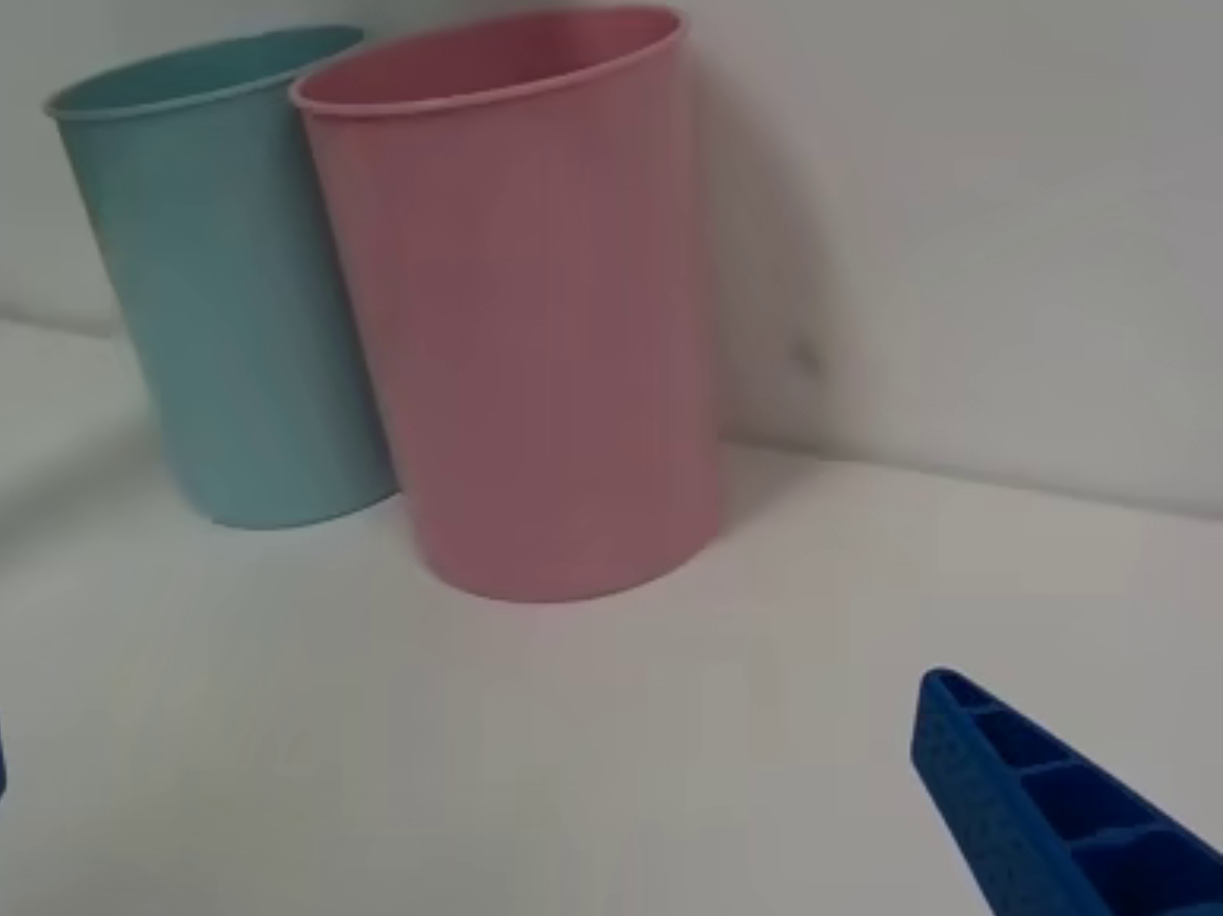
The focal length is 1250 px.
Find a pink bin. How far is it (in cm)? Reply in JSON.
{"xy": [519, 251], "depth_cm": 45.2}
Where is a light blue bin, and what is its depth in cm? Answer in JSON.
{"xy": [203, 203], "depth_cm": 54.4}
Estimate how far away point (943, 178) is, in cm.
51.4
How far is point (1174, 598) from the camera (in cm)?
46.2
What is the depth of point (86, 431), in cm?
79.3
